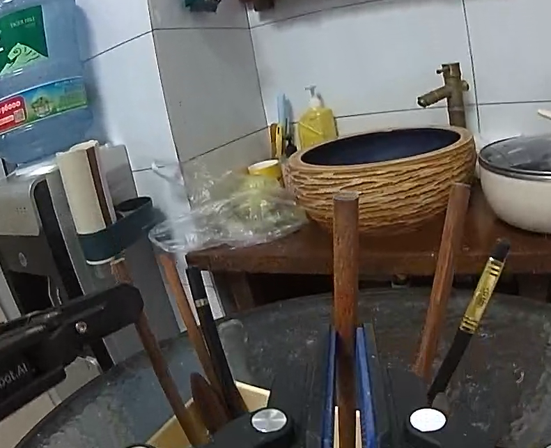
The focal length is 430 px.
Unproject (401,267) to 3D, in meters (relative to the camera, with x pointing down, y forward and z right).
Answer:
(0.072, 0.686, 0.207)

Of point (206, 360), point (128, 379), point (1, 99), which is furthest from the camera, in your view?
point (1, 99)

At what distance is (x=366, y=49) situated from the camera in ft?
3.371

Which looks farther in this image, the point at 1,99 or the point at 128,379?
the point at 1,99

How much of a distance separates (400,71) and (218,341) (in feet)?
3.142

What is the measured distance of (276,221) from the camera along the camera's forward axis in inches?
34.46

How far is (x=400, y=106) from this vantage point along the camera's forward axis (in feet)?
3.425

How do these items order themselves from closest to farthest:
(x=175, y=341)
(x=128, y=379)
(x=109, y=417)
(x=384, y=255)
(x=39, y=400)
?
1. (x=109, y=417)
2. (x=128, y=379)
3. (x=175, y=341)
4. (x=384, y=255)
5. (x=39, y=400)

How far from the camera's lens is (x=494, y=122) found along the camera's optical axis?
3.102ft

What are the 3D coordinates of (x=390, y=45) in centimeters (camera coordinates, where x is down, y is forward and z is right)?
(-45.6, 99.6, 28.0)

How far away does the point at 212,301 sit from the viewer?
3.384 feet

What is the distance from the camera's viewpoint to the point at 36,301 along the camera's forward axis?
0.953 meters

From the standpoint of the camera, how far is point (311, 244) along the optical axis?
0.815m

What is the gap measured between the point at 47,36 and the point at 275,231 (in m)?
0.661

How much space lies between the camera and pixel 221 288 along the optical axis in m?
1.009

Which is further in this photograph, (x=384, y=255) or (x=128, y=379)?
(x=384, y=255)

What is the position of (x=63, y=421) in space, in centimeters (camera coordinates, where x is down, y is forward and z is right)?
(24.5, 45.6, -28.0)

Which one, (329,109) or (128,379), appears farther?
(329,109)

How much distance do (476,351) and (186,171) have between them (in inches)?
27.87

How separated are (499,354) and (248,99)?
0.942m

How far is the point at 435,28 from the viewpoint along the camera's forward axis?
927 millimetres

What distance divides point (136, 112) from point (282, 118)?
0.419m

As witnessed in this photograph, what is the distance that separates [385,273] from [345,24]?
687mm
